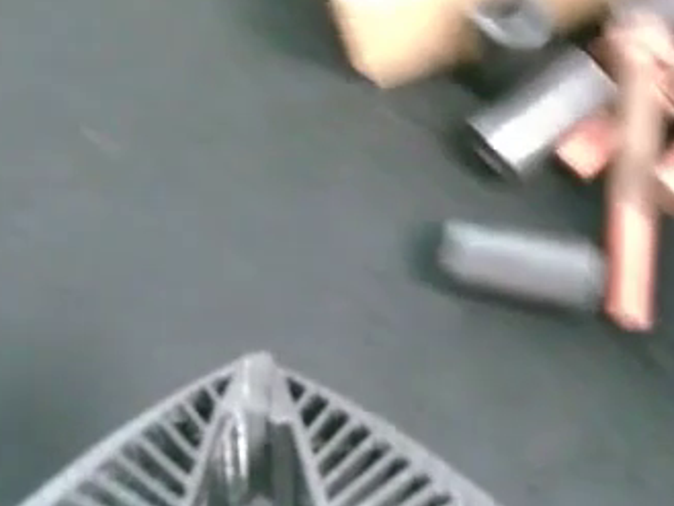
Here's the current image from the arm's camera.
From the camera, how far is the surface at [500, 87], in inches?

9.6 in

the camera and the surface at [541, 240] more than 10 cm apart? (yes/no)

yes

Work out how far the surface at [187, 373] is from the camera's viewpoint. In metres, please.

0.240 m

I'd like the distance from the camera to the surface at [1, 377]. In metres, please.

0.254 m

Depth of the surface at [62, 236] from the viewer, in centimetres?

26.5 cm

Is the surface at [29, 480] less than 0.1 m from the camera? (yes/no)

no

